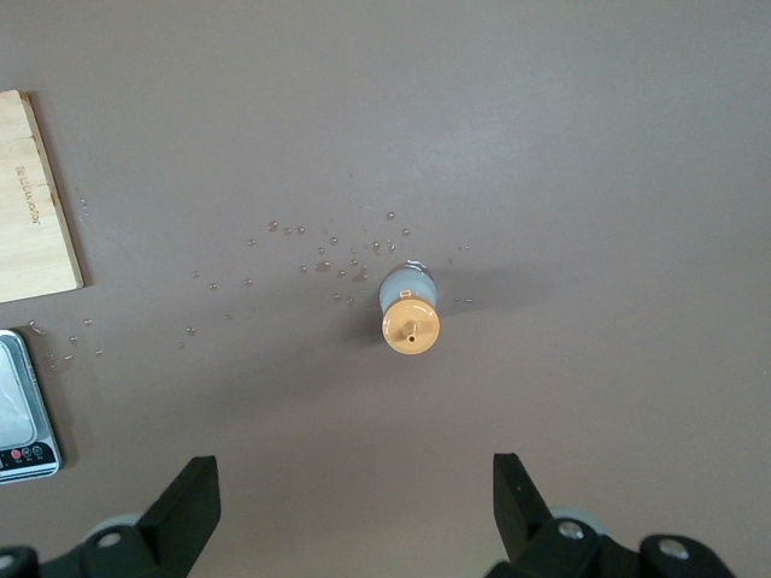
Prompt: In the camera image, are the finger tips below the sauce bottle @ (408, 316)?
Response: Yes.

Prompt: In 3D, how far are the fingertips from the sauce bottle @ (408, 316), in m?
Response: Close to 0.268 m.

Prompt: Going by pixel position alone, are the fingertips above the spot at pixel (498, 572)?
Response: Yes.

